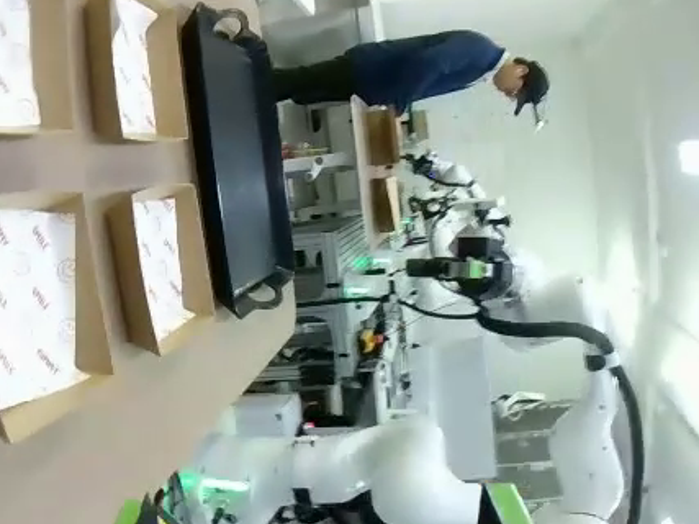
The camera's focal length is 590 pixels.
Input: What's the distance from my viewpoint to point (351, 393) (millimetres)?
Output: approximately 2725 millimetres
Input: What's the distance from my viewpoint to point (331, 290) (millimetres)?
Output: approximately 2431 millimetres
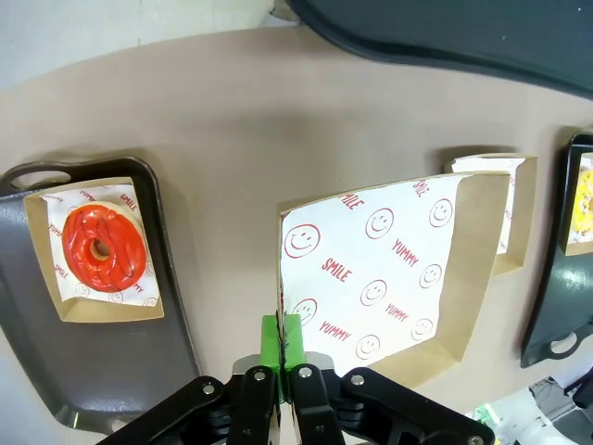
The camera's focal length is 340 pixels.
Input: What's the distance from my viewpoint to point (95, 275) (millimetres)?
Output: approximately 285 millimetres
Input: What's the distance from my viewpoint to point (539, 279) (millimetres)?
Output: approximately 410 millimetres
